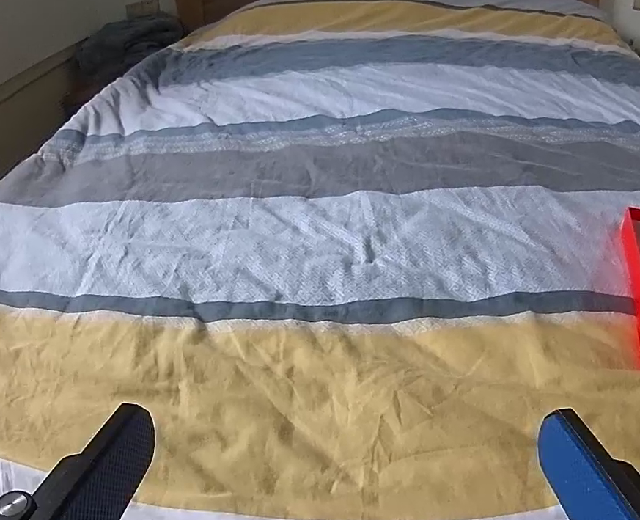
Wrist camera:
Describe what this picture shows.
A bed with a striped yellow, grey and white cover fills the view, with two gripper fingers at the bottom corners and part of a red object at the right edge.
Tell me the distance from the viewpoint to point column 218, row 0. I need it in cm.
I'd say 167.0 cm.
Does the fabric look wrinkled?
Yes, it has creases.
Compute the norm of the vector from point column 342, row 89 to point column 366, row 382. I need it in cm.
Looks like 67.0 cm.
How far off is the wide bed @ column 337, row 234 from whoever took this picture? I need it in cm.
Roughly 47.0 cm.
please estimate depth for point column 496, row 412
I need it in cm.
The camera is 28.6 cm from point column 496, row 412.
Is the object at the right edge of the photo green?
No, it's red.
